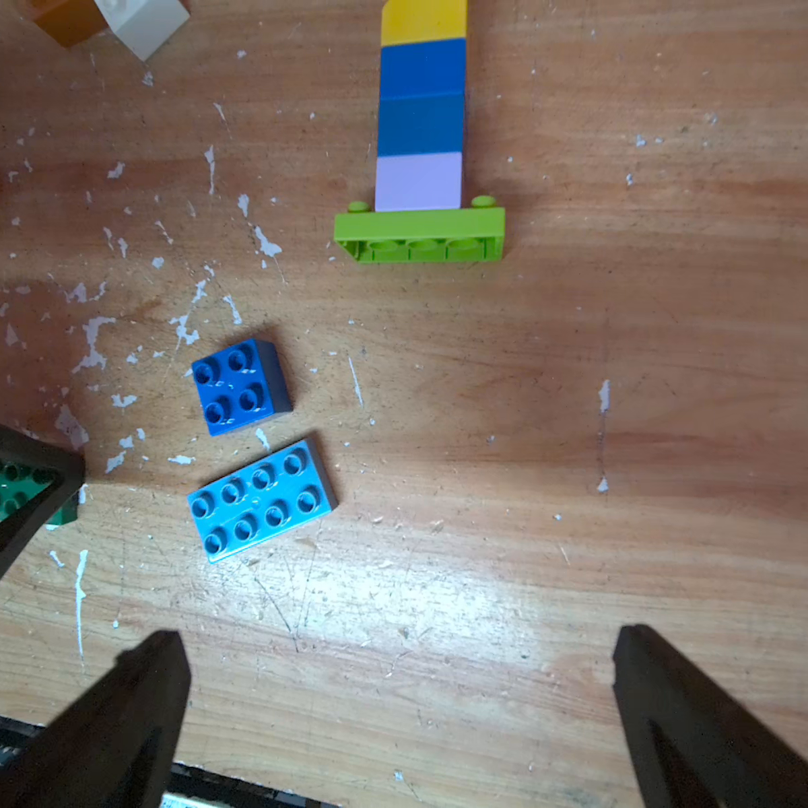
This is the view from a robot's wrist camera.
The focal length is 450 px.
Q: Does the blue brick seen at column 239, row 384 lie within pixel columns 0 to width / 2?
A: Yes.
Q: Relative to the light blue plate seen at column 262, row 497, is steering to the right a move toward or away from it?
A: Away from.
